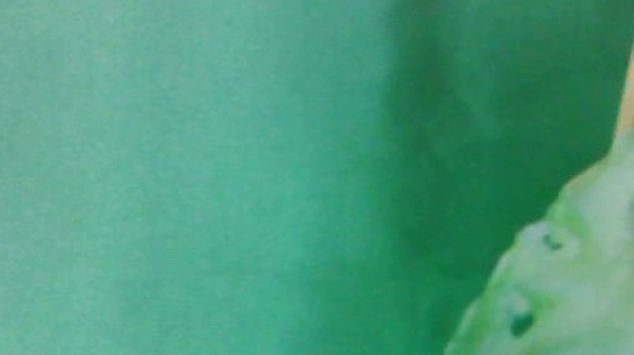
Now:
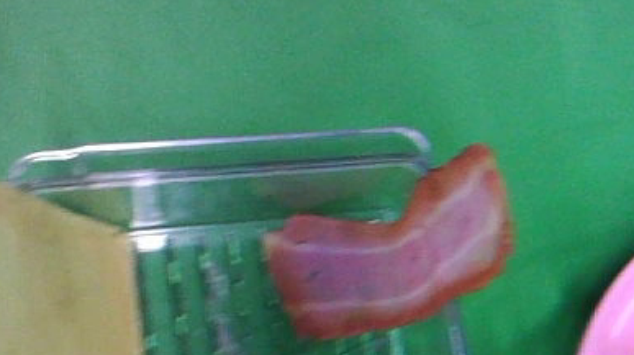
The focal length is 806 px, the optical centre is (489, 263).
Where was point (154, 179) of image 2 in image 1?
out of view
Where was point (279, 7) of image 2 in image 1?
out of view
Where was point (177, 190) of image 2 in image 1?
out of view
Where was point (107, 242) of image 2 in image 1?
out of view
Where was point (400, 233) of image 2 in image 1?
out of view
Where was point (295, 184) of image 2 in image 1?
out of view
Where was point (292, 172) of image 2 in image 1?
out of view
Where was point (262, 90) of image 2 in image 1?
out of view
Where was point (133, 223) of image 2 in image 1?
out of view
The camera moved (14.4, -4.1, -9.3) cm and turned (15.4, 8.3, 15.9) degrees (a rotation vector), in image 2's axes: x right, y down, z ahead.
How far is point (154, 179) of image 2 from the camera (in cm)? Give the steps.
In image 1: out of view, so can't triangulate
Depth by eye ≈ 26.6 cm
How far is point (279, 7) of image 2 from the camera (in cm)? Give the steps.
In image 1: out of view, so can't triangulate
Depth by eye ≈ 33.6 cm
